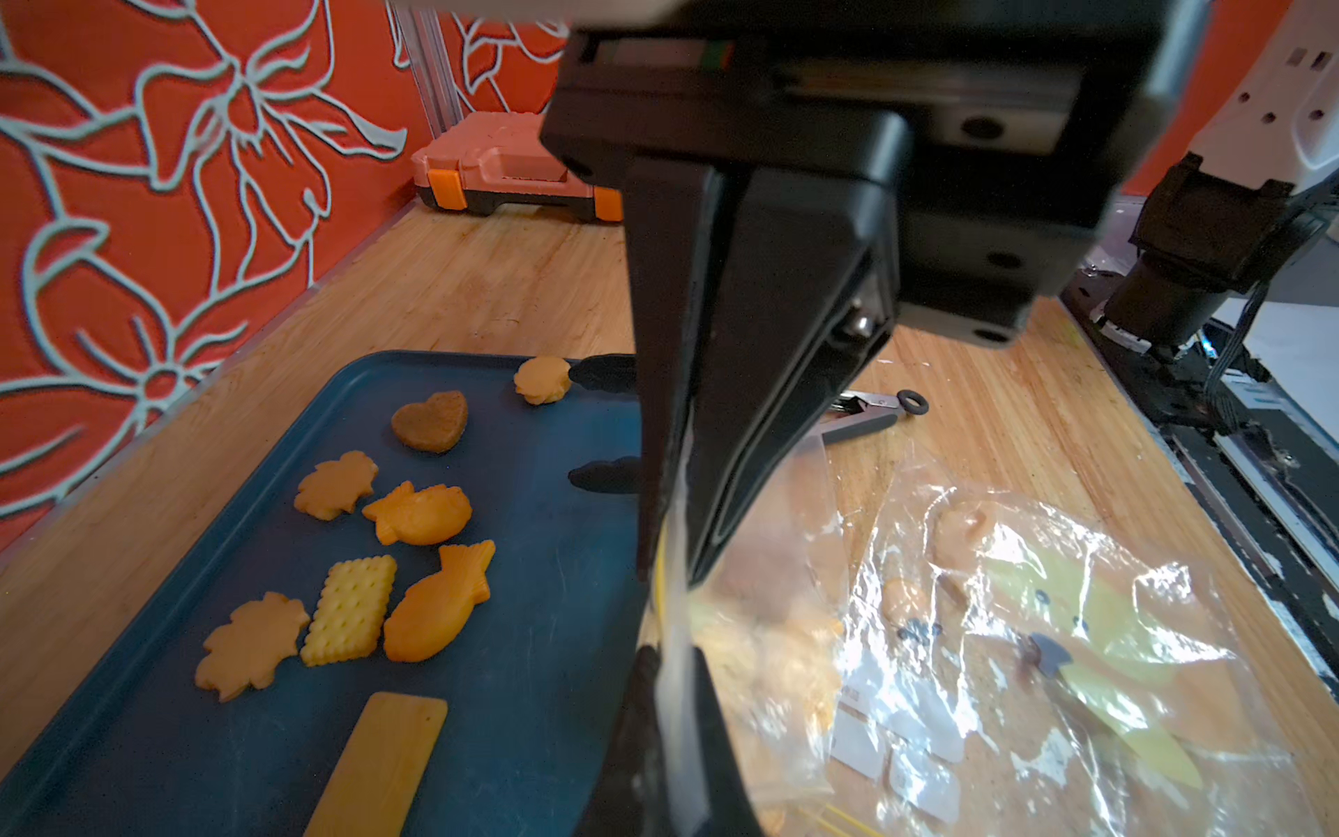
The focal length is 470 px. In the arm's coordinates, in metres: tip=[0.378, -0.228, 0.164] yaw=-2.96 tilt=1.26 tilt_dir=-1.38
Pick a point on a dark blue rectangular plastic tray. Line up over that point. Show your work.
Dark blue rectangular plastic tray: at (150, 759)
Where the gripper would land: (678, 669)
Error right in the picture: about -0.230 m
Error up in the picture: about 0.011 m (as if seen from straight overhead; perspective puts the point's pixel below the landing spot)
Picture right, in the arm's axes = (cos(yaw), sin(yaw)) = (cos(-2.96), sin(-2.96)) = (-0.984, -0.181)
Picture up, in the arm's axes = (-sin(yaw), cos(yaw)) = (0.181, -0.984)
Move = error right * picture right + error up * picture up = -0.230 * (-0.984, -0.181) + 0.011 * (0.181, -0.984) = (0.228, 0.031) m
New position = tip + move = (0.378, -0.228) + (0.228, 0.031) = (0.606, -0.197) m
Distance to move = sqrt(0.228^2 + 0.031^2) = 0.230 m
Lined up before the move (within 0.02 m)? 0.230 >= 0.02, so no
